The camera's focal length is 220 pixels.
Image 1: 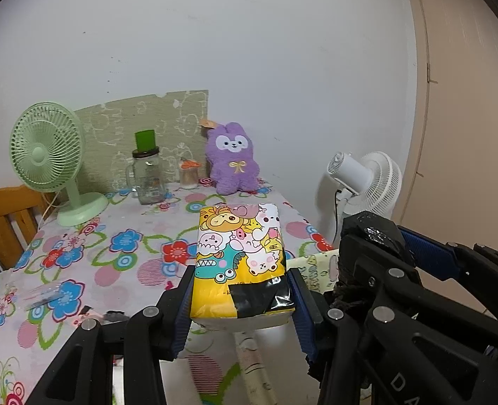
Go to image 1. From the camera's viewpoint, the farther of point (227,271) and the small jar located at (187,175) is the small jar located at (187,175).
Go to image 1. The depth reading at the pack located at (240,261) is 4.4 inches.
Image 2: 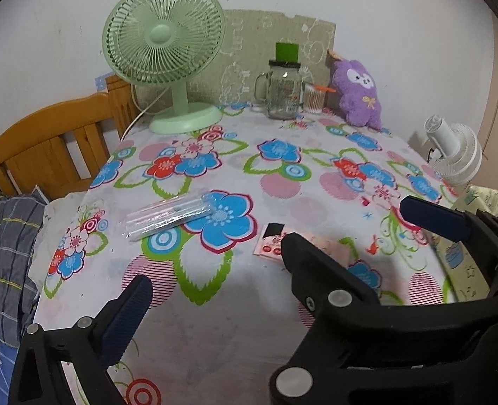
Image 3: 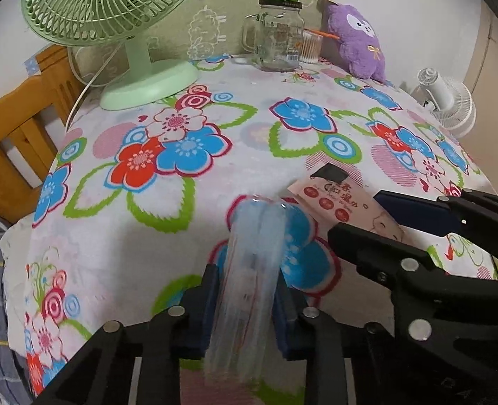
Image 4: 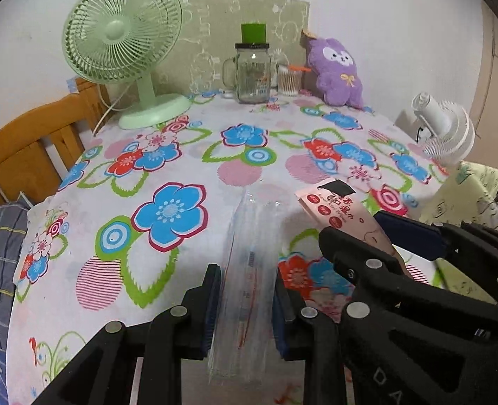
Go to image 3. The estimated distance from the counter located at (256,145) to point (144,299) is 6.3 inches.
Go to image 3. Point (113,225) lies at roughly 5.6 inches from the camera.
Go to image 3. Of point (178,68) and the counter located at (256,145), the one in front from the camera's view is the counter located at (256,145).
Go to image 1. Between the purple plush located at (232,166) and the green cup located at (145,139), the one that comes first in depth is the green cup.
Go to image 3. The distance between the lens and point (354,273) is 5.0 inches.
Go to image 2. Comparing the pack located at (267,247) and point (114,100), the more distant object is point (114,100).
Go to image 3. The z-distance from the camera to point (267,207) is 4.8 inches.
